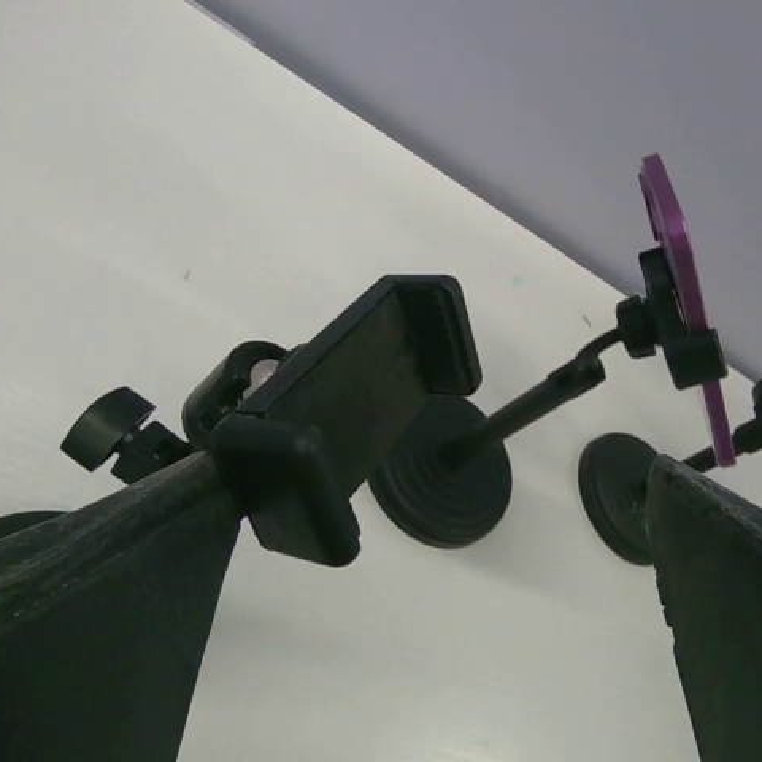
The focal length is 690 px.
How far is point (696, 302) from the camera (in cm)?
27.2
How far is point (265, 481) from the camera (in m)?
0.13
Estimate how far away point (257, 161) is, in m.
0.50
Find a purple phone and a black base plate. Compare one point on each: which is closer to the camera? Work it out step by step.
Purple phone: at (659, 194), depth ~ 27.0 cm
Black base plate: at (616, 456), depth ~ 56.6 cm
Comparison: 27.0 < 56.6
Closer: purple phone
